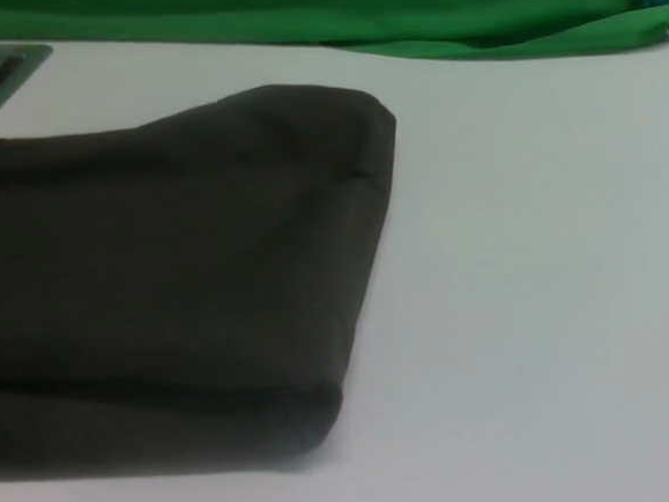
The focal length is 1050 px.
- Along the viewing direction, how far away is point column 240, row 484? Measure in mm.
= 351
- Distance from point column 240, row 484 to point column 243, row 443? Measure in mm.
= 19
- In this picture, how far from the camera is point column 402, row 144? Measure in mm.
= 547
- Give me the depth of point column 513, row 132. Measure in mm.
= 551
- Can you tell how far point column 289, row 212 is from the camera? Measure in mm.
= 482
